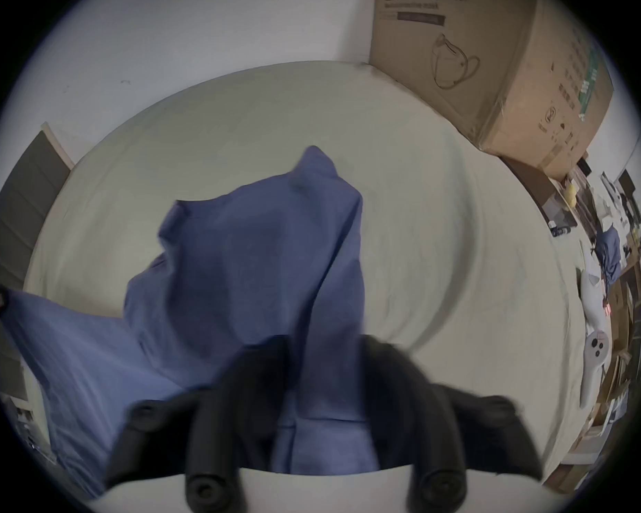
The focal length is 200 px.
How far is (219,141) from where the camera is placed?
0.20 m

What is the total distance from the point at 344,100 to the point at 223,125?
19.0 cm

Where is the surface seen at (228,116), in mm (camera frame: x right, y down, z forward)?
(-141, -213, 229)

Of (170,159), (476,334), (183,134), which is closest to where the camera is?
(476,334)

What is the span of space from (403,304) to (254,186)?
147mm

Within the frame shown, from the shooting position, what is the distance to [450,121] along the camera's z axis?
0.26 m

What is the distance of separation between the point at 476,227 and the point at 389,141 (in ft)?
0.45

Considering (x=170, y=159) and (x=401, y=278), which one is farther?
(x=170, y=159)

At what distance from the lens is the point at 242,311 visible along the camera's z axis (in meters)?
0.12

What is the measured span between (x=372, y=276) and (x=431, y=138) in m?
0.23

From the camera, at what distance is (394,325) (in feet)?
0.36

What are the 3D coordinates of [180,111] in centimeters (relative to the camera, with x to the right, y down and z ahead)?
(-30.3, -31.4, 27.5)

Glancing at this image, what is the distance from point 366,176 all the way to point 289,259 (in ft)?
0.34

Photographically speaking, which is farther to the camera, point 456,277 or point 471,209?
point 471,209

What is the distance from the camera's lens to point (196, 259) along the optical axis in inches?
5.14

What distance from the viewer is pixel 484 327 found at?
0.11m

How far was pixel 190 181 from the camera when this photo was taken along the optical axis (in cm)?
16.4

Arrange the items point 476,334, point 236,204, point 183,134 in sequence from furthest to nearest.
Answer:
point 183,134
point 236,204
point 476,334

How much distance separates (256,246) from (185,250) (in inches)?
2.41

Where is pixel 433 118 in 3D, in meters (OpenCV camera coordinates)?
(0.196, -0.240, 0.248)

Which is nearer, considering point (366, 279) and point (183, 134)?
point (366, 279)

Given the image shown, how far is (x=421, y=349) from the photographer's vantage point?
10.3 cm

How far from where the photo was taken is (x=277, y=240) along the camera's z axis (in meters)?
0.14
